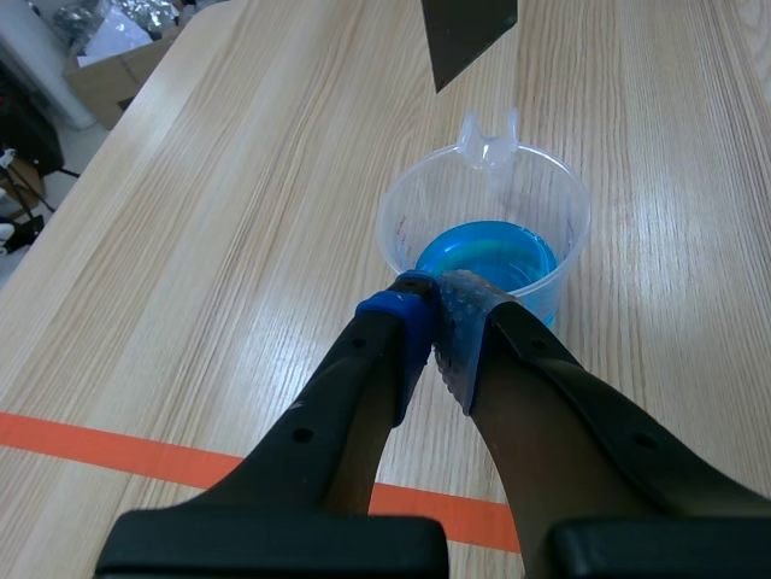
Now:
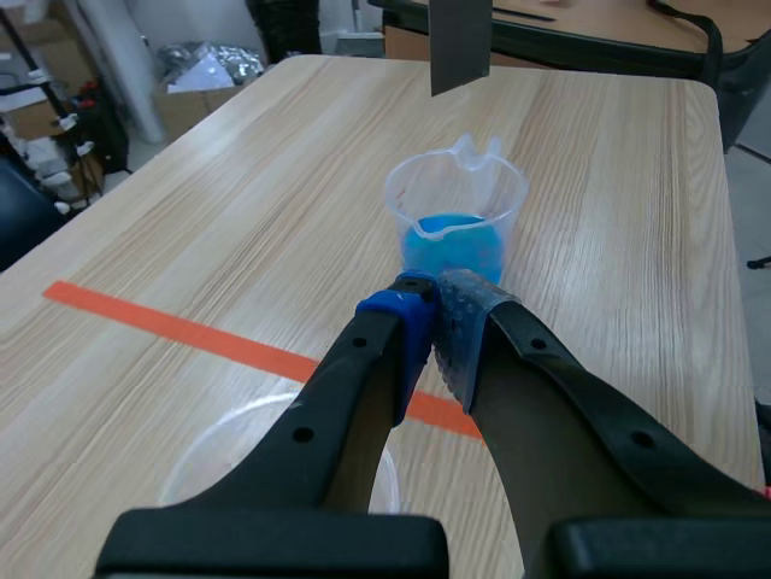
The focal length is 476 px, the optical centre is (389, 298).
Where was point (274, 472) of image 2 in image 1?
on the gripper
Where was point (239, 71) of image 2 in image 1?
[152, 22]
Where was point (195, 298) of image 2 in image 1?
[164, 405]
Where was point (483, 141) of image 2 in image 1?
[474, 85]
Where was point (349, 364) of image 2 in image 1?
on the gripper
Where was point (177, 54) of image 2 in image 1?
[76, 17]
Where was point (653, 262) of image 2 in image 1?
[749, 228]
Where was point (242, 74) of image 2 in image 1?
[157, 24]
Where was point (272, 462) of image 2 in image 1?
on the gripper
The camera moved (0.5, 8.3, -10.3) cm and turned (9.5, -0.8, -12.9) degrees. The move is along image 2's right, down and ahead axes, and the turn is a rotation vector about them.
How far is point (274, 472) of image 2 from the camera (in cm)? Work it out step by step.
Match in image 1: it moves with the camera, so can't triangulate
Depth by eye ≈ 6.2 cm
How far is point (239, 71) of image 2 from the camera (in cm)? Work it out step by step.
Match in image 1: (152, 22)
Lens distortion: small
Without the rotation = (152, 22) rotated by (-9.5, 0.8, 12.9) degrees = (232, 80)
Disparity in y = 80 − 71 = 9 px, too small to triangulate
Depth by eye ≈ 215.5 cm
